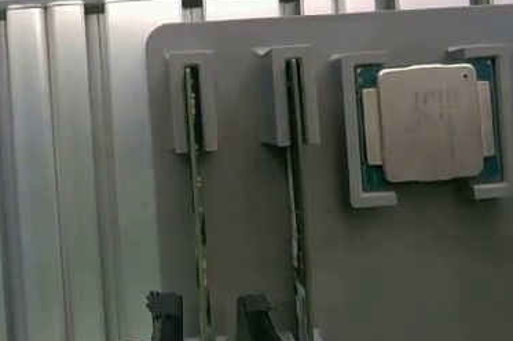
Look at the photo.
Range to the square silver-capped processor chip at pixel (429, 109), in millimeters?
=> 201 mm
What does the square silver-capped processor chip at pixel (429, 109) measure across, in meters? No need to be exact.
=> 0.04 m
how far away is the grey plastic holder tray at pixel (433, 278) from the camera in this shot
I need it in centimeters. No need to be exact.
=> 21 cm
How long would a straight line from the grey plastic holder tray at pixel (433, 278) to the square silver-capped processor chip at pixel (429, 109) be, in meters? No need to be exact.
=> 0.07 m
